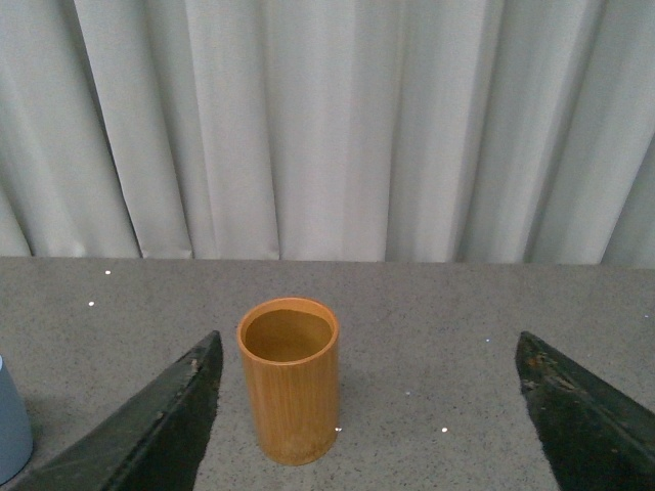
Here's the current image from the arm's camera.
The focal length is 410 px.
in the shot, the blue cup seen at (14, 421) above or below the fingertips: Below
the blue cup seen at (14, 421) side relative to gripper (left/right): Left
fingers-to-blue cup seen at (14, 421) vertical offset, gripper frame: 0.236 m down
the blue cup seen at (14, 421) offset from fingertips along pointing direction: 0.153 m
